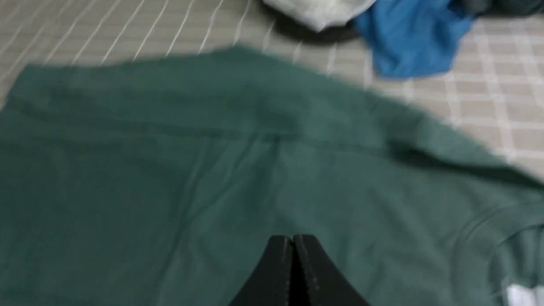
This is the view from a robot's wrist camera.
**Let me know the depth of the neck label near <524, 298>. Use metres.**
0.318 m.

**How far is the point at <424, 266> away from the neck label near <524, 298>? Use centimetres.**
7.9 cm.

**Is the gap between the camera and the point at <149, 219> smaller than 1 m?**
Yes.

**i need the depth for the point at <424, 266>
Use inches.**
13.7 in.

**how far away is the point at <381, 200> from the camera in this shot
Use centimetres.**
39.3 cm.

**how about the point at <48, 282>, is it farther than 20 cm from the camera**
Yes.

